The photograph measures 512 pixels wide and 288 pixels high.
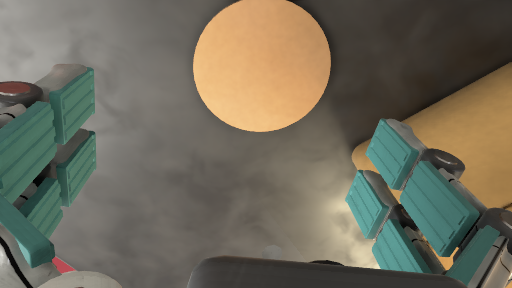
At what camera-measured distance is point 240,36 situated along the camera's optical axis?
0.205 metres

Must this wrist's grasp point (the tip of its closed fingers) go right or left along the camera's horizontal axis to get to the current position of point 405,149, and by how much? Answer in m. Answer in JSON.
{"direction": "right", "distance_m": 0.066}

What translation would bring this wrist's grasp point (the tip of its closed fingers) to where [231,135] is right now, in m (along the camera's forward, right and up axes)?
(0.096, -0.010, 0.006)

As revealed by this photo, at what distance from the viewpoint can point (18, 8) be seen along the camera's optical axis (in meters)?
0.193

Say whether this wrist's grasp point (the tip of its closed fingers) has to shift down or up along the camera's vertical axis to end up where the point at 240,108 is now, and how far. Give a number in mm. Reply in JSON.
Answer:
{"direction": "up", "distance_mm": 24}

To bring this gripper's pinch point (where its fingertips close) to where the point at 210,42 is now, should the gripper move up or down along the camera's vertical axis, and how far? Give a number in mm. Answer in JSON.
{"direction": "up", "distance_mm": 62}

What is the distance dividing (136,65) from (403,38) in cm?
17.4

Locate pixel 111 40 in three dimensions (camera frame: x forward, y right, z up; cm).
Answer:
(20.5, -8.9, 6.4)

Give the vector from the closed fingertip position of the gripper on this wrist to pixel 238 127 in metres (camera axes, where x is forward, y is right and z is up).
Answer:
(0.088, -0.004, 0.011)

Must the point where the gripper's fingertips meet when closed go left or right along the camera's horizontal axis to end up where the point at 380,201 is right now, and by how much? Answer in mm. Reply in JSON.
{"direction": "right", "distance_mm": 61}

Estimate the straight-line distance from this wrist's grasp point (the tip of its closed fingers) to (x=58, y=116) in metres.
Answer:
0.070

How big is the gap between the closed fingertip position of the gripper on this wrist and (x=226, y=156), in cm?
10.6

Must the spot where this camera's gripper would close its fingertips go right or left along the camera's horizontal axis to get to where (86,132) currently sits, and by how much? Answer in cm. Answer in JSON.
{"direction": "left", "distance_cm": 6.2}

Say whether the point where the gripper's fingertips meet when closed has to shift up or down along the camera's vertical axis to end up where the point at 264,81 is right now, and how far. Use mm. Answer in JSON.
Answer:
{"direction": "up", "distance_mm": 41}

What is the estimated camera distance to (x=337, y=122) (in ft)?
0.807

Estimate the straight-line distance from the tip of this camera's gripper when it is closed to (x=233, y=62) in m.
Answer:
0.082

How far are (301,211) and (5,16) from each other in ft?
0.811

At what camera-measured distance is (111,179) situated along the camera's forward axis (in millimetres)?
257

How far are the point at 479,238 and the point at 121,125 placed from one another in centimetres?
21.7

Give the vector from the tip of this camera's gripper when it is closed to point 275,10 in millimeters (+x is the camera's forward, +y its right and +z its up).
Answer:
(49, 20, 79)
